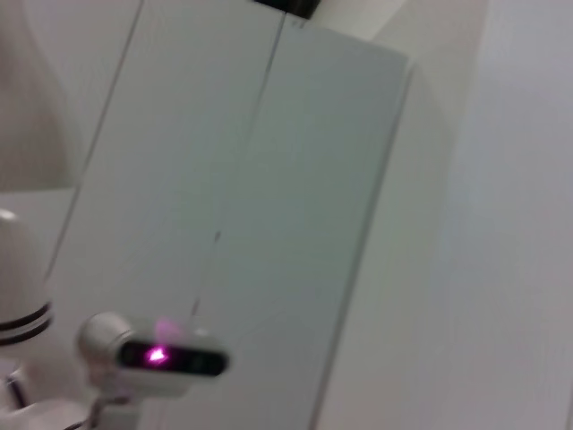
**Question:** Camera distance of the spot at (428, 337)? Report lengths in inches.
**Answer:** 33.1 inches

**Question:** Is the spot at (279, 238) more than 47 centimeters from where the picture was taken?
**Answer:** yes

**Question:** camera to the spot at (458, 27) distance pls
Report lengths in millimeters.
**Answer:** 1028 millimeters

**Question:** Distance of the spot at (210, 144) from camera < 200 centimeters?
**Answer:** yes

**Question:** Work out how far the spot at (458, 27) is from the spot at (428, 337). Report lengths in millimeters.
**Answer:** 583 millimeters

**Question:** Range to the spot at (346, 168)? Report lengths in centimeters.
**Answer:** 118.4 centimeters

